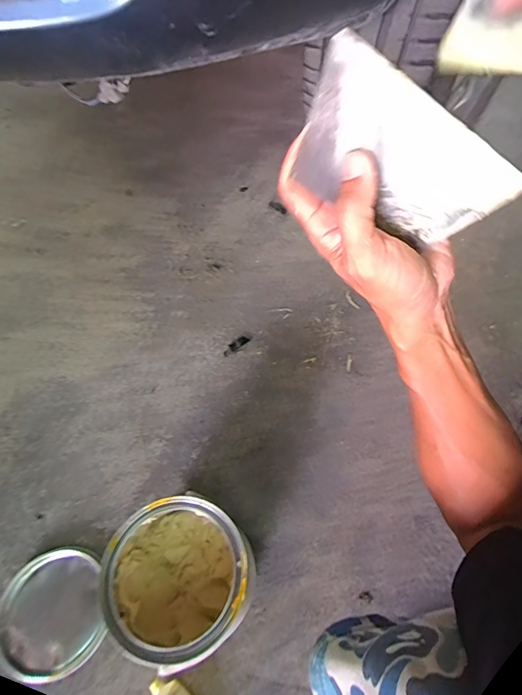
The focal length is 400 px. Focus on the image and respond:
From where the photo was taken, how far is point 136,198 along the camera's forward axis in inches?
37.63

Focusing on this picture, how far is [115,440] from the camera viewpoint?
0.667 meters

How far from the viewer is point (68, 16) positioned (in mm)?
297

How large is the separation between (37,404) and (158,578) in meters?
0.355

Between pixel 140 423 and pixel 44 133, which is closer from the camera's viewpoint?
pixel 140 423

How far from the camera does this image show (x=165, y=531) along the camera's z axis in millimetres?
545

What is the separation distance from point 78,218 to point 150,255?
20.9 cm

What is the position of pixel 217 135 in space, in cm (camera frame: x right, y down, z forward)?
(-11.8, -58.2, 109.9)

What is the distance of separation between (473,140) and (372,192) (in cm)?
5.7

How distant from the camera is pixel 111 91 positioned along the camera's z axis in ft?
1.454

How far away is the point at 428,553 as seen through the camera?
24.07 inches

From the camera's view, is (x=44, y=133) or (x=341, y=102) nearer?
(x=341, y=102)

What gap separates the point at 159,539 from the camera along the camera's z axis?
538mm

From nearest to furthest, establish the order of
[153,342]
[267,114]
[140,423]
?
[140,423] < [153,342] < [267,114]

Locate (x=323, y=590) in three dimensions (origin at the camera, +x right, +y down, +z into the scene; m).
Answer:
(0.090, 0.348, 0.575)

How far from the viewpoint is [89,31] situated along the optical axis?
1.018ft

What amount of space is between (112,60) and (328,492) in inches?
24.19

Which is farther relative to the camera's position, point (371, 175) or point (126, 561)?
point (126, 561)

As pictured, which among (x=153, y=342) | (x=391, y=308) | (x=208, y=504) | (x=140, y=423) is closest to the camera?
(x=391, y=308)

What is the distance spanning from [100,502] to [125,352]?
10.22 inches

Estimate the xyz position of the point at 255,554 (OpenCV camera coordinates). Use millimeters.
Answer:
(-7, 298, 579)

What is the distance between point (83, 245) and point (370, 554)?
0.825 meters

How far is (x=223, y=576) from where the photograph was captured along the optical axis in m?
0.532
